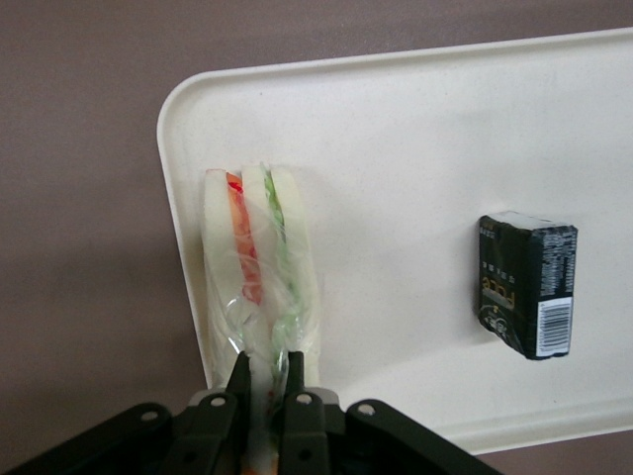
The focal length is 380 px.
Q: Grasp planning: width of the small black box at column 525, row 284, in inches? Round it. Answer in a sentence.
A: A grasp on the small black box at column 525, row 284 requires a jaw opening of about 2 in.
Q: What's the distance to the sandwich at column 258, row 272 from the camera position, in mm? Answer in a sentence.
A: The distance between the lens and the sandwich at column 258, row 272 is 167 mm.
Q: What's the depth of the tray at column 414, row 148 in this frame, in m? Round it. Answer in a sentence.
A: From the lens, the tray at column 414, row 148 is about 0.23 m away.
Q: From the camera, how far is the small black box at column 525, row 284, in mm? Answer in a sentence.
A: The small black box at column 525, row 284 is at a depth of 204 mm.
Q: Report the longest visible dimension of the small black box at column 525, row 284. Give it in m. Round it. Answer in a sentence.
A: The object referred to as the small black box at column 525, row 284 is roughly 0.08 m long.
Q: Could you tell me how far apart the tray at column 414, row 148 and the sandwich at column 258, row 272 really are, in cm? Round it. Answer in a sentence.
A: The real-world distance between the tray at column 414, row 148 and the sandwich at column 258, row 272 is approximately 12 cm.
